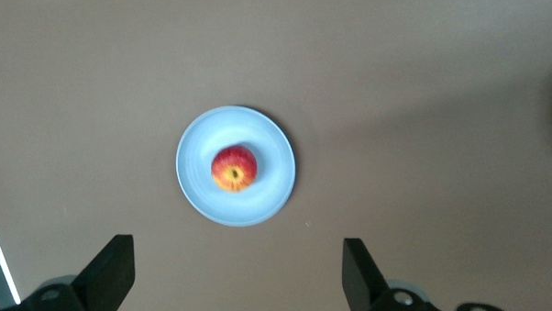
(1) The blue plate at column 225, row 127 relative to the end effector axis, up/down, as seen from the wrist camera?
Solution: Up by 0.7 in.
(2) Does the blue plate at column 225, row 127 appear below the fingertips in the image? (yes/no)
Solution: No.
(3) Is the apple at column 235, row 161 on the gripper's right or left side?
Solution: Left.
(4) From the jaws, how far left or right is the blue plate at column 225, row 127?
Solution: Left by 2.0 in.
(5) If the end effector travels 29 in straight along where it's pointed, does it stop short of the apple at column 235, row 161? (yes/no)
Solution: No.
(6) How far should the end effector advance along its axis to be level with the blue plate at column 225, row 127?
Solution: About 17.2 in.
